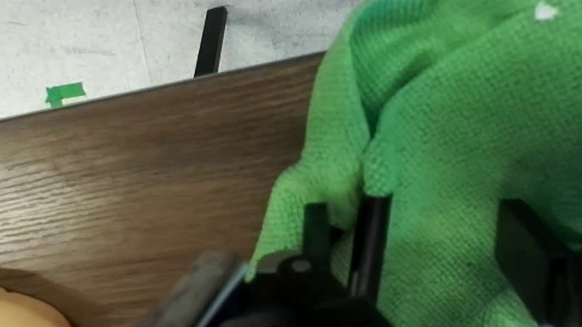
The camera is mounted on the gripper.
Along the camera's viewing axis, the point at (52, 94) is 995 mm out.
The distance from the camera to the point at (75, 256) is 214 mm.
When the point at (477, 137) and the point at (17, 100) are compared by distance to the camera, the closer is the point at (477, 137).
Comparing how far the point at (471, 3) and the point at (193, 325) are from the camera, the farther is the point at (471, 3).
